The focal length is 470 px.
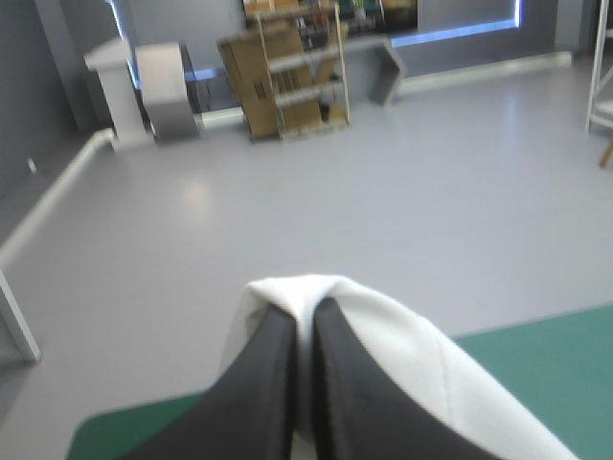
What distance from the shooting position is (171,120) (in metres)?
4.894

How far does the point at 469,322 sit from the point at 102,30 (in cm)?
527.1

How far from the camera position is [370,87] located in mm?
5417

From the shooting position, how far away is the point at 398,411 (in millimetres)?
70

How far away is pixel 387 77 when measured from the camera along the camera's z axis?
210.81 inches

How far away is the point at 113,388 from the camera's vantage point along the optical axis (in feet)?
5.640

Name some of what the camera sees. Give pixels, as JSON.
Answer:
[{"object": "white T-shirt", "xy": [402, 356]}]

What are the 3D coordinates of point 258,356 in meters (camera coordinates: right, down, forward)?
(-0.008, 0.027, 0.087)

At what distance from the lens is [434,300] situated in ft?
6.305

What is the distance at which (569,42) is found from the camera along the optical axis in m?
5.967

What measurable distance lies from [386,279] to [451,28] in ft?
14.877

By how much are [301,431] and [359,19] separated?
567.9 cm

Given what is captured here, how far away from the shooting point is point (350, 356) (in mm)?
87

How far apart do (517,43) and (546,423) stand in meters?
6.183

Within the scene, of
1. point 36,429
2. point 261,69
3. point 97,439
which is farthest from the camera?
point 261,69

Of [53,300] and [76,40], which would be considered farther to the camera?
[76,40]

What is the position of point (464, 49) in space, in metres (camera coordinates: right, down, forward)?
(1.954, -1.903, 5.775)

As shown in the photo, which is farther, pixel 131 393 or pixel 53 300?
pixel 53 300
